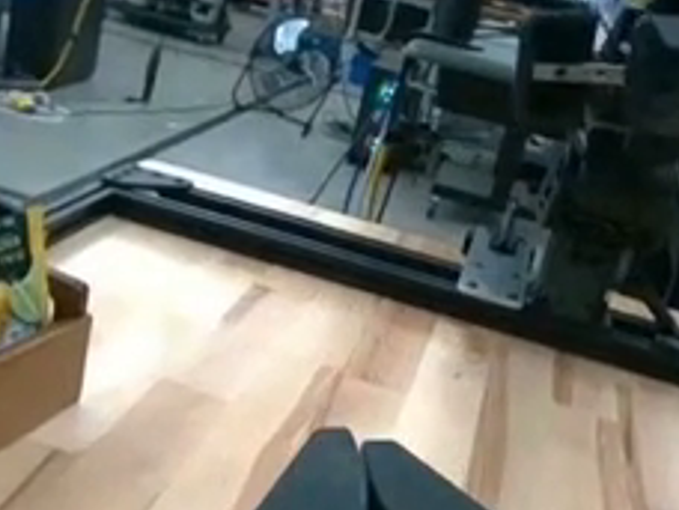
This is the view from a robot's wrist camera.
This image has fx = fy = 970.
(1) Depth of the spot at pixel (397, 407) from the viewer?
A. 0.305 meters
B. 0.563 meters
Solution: B. 0.563 meters
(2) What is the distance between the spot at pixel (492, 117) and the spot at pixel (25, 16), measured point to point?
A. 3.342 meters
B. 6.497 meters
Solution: A. 3.342 meters
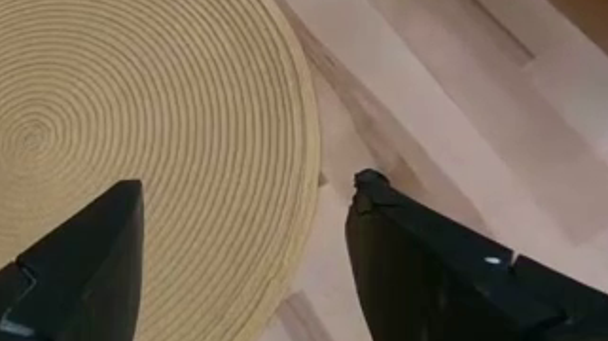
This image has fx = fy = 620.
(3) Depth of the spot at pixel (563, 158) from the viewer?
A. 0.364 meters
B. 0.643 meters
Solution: A. 0.364 meters
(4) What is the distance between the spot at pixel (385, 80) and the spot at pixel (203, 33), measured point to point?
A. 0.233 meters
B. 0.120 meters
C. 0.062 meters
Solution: B. 0.120 meters
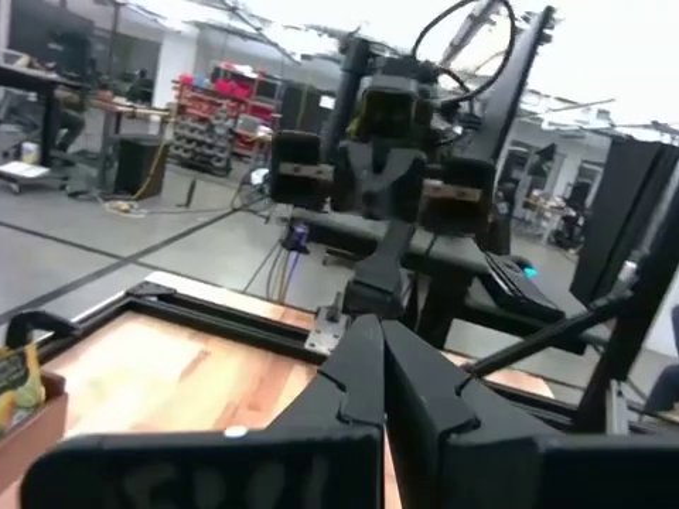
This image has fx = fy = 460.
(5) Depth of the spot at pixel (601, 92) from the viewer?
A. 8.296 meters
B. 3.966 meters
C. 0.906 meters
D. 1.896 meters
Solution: B. 3.966 meters
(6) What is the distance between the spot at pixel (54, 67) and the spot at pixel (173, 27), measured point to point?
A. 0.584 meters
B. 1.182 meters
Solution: B. 1.182 meters
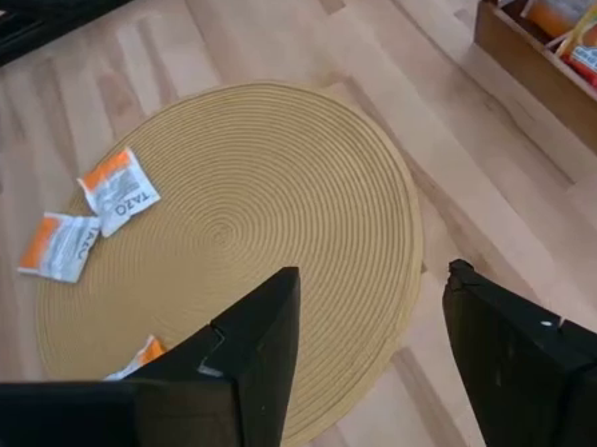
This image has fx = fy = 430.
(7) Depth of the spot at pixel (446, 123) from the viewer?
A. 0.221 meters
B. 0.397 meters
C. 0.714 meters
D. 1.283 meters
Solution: B. 0.397 meters
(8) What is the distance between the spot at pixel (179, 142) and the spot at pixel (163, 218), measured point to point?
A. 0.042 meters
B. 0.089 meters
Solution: B. 0.089 meters
